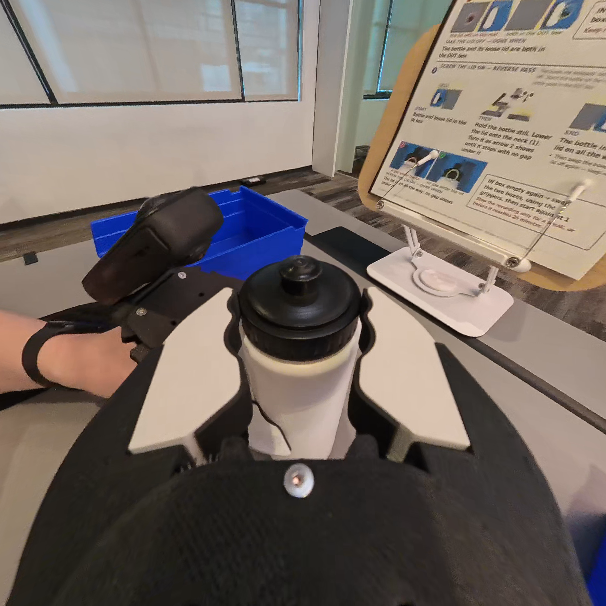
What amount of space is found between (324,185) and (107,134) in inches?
82.77

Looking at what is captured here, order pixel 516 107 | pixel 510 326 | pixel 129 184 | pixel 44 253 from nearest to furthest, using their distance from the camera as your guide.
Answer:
pixel 516 107 → pixel 510 326 → pixel 44 253 → pixel 129 184

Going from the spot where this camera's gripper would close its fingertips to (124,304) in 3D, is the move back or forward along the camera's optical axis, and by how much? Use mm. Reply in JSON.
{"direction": "forward", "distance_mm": 21}

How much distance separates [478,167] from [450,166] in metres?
0.032

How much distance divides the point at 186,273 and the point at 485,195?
1.147ft

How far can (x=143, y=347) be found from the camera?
0.162 m

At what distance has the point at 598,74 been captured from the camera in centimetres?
23.9

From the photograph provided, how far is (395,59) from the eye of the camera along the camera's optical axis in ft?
11.524

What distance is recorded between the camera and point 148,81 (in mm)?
2110

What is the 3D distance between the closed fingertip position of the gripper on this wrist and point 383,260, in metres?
0.426

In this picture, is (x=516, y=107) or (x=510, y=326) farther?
(x=510, y=326)

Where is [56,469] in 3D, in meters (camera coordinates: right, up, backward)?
(-0.240, -0.162, -0.247)

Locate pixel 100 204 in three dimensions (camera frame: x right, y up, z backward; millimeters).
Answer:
(-1813, 886, -2277)

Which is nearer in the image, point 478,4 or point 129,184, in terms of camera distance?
point 478,4

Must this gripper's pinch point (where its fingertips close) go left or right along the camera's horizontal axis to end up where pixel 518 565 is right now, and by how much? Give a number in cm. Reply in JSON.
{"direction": "right", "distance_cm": 3.6}

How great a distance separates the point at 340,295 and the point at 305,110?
144.74 inches

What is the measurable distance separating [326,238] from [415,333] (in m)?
0.526

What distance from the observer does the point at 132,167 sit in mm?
2285

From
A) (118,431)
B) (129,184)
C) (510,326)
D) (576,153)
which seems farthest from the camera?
(129,184)

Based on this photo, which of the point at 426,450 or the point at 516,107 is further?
the point at 516,107

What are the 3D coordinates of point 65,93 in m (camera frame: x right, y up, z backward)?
(-1.743, 1.537, -1.866)

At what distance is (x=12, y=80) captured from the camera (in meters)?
1.690

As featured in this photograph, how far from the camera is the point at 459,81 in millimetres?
317

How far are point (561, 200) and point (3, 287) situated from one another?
0.807 m

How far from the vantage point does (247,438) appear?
169mm

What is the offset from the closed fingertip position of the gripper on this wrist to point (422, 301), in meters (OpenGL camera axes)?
(0.208, -0.003, -0.292)

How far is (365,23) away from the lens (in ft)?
8.495
